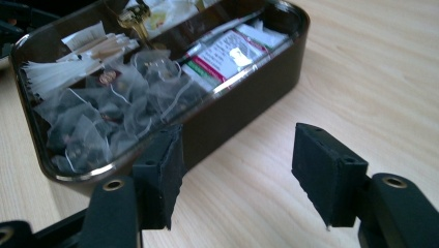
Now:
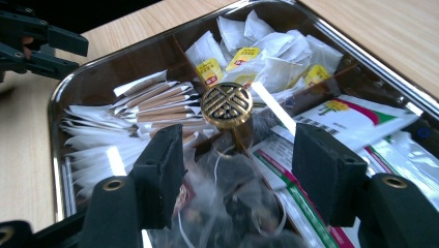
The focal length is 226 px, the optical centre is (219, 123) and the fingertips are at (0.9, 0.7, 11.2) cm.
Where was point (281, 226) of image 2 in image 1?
[178, 76]
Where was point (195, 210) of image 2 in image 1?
[123, 82]
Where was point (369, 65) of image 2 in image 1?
out of view
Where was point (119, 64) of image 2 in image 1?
[64, 25]
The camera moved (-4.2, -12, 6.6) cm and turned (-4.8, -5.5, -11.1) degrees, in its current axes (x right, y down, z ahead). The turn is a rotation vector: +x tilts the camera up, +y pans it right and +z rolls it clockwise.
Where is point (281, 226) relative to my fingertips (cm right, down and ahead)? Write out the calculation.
Same point in image 1: (178, 76)
Lens distortion: small
With the camera's turn undone = (178, 76) rotated by (4.8, 5.5, 11.1) degrees = (211, 52)
Disparity in y = 52 - 226 = -174 px
Pixels from centre = 52 - 123 = -71 px
Depth = (focal length × move down - pixels from centre × move ahead) / disparity = (226 × (-12) - (-71) × 6.6) / (-174) = (-2712 - (-468.6)) / (-174) = -2243.4 / (-174) = 12.9 cm
Right of the camera = (x - centre x) × depth / focal length = (281 - 219) × 12.9 / 226 = 3.5 cm
Down from the camera = (y - centre y) × depth / focal length = (226 - 123) × 12.9 / 226 = 5.9 cm
Offset = (right, down, depth) - fingertips = (3.5, 5.9, 12.9) - (0.9, 0.7, 11.2) = (2.6, 5.2, 1.7) cm
Would the fingertips close on that exact spot? no
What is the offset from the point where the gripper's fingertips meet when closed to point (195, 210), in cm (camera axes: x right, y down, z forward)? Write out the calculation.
Same point in image 1: (123, 82)
Lens distortion: small
With the camera's turn undone = (123, 82) rotated by (4.8, 5.5, 11.1) degrees = (157, 48)
Disparity in y = 48 - 210 = -162 px
Pixels from centre = 48 - 123 = -75 px
Depth = (focal length × move down - pixels from centre × move ahead) / disparity = (226 × (-12) - (-75) × 6.6) / (-162) = (-2712 - (-495)) / (-162) = -2217 / (-162) = 13.7 cm
Right of the camera = (x - centre x) × depth / focal length = (195 - 219) × 13.7 / 226 = -1.5 cm
Down from the camera = (y - centre y) × depth / focal length = (210 - 123) × 13.7 / 226 = 5.3 cm
Offset = (right, down, depth) - fingertips = (-1.5, 5.3, 13.7) - (0.9, 0.7, 11.2) = (-2.4, 4.6, 2.5) cm
Would the fingertips close on that exact spot? no
